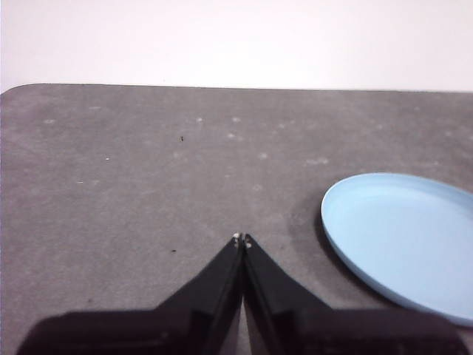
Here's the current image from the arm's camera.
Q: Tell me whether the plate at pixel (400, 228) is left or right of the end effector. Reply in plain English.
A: Should be right.
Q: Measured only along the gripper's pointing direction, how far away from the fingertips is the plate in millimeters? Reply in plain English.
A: 197 millimeters in the pointing direction.
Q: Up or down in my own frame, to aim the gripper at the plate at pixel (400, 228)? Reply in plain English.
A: Move the gripper down.
